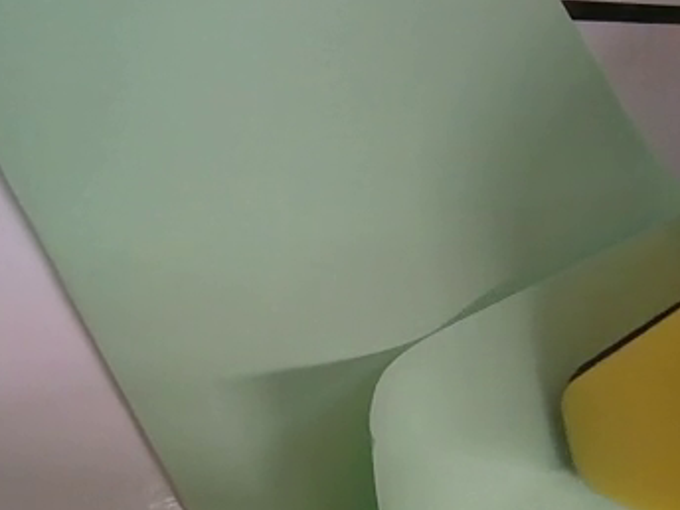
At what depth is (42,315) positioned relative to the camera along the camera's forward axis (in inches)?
3.50

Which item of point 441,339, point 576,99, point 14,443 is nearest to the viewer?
point 14,443

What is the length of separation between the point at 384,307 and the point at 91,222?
3.9 centimetres

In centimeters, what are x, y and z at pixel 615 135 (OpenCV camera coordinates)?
(4.8, -2.0, 13.5)

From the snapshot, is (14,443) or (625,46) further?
(625,46)

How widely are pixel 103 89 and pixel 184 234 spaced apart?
0.020m

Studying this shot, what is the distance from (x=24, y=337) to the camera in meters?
0.087

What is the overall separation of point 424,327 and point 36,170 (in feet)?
0.173

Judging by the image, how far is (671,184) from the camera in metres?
0.138

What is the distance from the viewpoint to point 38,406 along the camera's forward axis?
0.086 metres

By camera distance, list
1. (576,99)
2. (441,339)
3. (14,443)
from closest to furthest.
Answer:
(14,443) → (441,339) → (576,99)

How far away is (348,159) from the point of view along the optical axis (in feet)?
0.365

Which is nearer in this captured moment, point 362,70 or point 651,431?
point 651,431

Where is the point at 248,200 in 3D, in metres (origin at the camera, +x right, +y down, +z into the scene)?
(-0.012, -0.007, 0.103)

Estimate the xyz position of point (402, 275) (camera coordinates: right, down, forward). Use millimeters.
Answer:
(9, 3, 109)

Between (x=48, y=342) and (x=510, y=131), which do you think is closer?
(x=48, y=342)

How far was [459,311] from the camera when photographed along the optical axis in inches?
4.38

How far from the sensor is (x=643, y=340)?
9.0 centimetres

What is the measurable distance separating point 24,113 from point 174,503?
48 millimetres

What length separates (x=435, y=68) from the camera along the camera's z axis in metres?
0.123

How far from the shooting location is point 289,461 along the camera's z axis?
0.311 feet

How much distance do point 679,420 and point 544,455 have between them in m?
0.026

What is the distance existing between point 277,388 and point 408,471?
2.0cm
